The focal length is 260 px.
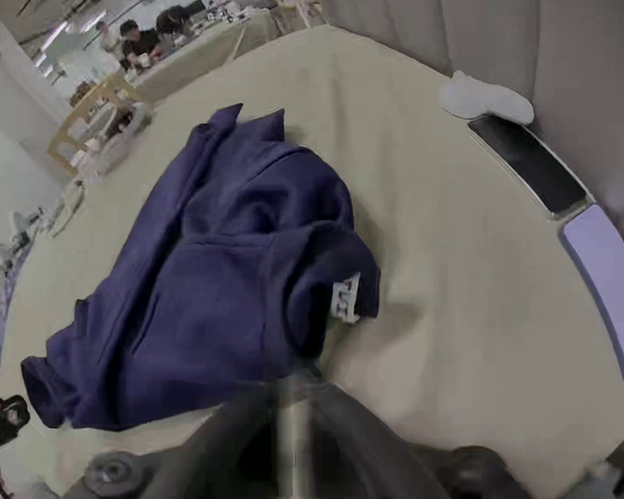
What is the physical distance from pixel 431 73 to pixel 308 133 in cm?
24.3

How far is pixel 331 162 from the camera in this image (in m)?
0.293

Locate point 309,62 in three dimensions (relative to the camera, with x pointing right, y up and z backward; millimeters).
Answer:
(2, 412, -476)

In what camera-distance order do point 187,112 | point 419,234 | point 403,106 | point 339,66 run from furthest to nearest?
point 187,112 > point 339,66 > point 403,106 > point 419,234

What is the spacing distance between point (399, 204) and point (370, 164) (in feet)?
0.207

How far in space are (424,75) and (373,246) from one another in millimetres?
332

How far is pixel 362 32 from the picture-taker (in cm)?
45.3

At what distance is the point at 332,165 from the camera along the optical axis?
0.953ft

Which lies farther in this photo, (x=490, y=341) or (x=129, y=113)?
(x=129, y=113)

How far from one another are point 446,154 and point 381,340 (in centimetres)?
20.8

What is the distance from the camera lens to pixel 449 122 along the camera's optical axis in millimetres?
274

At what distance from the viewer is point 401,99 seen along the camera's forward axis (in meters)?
0.319

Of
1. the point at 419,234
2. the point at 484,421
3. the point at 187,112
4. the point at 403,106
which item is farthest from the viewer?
the point at 187,112

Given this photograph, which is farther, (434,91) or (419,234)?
(434,91)

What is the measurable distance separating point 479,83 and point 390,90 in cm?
13.8

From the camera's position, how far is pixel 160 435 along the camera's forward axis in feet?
0.600

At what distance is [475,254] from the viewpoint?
7.68 inches

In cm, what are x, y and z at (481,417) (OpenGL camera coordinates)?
(12.6, -12.1, -13.6)

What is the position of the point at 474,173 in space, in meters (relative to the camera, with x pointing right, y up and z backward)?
(0.171, 0.079, -0.231)

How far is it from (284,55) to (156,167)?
0.441m

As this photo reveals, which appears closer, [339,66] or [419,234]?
[419,234]

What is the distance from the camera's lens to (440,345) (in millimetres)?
173

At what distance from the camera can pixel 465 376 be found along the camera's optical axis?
0.156m
